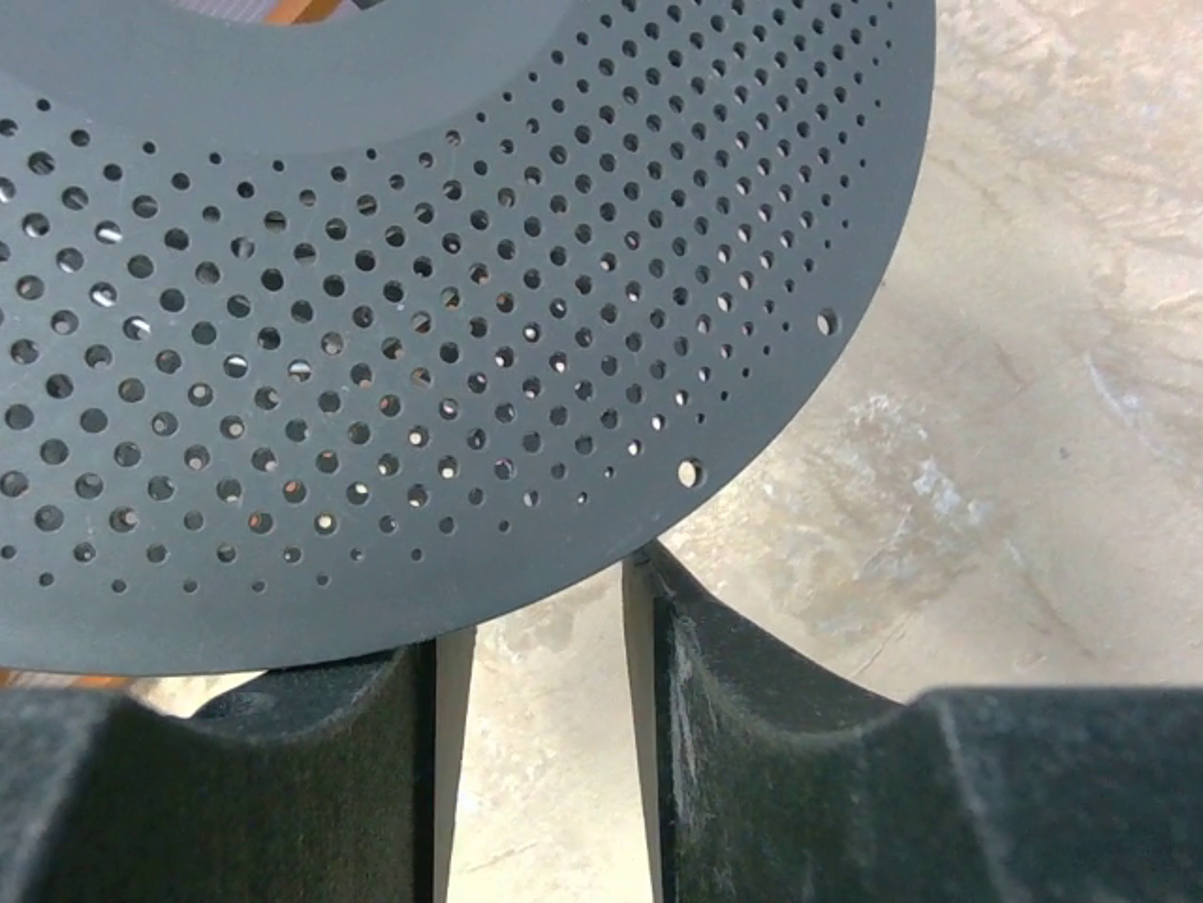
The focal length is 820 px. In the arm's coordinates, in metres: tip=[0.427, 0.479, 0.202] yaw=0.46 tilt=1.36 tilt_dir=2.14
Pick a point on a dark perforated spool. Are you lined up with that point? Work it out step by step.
Dark perforated spool: pixel (267, 365)
Where the gripper would land, going straight down: (547, 548)
Gap right in the picture ~ 0.002 m
Gap up in the picture ~ -0.002 m
Picture right, in the arm's axes = (cos(yaw), sin(yaw)) = (cos(0.46), sin(0.46)) = (0.896, 0.444)
Picture up, in the arm's axes = (-sin(yaw), cos(yaw)) = (-0.444, 0.896)
Move = gap right * picture right + gap up * picture up = 0.002 * (0.896, 0.444) + (-0.002) * (-0.444, 0.896) = (0.003, -0.001) m
Goal = tip + move = (0.427, 0.479) + (0.003, -0.001) = (0.430, 0.478) m
Length of the move = sqrt(0.003**2 + (-0.001)**2) = 0.003 m
Lined up (within 0.02 m)? 0.003 < 0.02, so yes
